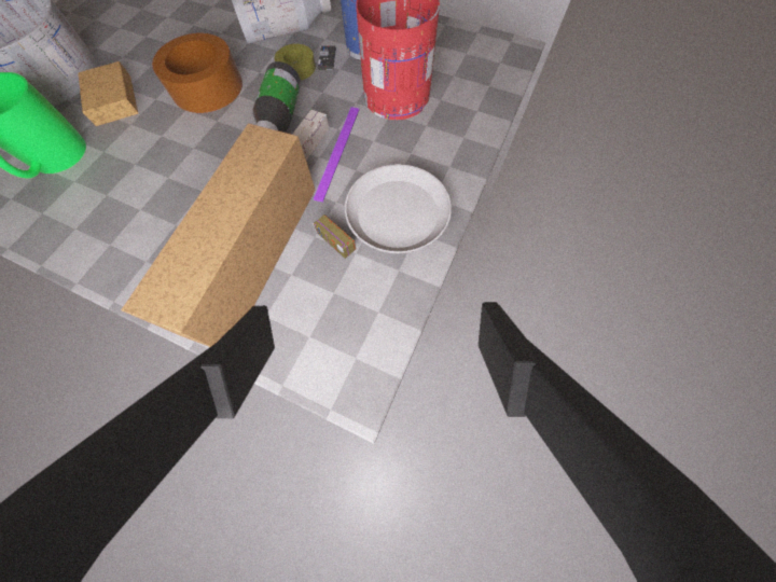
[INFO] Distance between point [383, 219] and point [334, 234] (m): 0.070
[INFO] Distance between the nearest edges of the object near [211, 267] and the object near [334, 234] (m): 0.029
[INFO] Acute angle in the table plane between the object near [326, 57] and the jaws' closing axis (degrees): 88
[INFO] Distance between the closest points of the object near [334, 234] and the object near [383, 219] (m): 0.007
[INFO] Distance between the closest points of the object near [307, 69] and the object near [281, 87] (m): 0.030
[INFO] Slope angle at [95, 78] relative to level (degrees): 0
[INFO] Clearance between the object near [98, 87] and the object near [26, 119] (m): 0.023
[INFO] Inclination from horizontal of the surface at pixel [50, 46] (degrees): 89
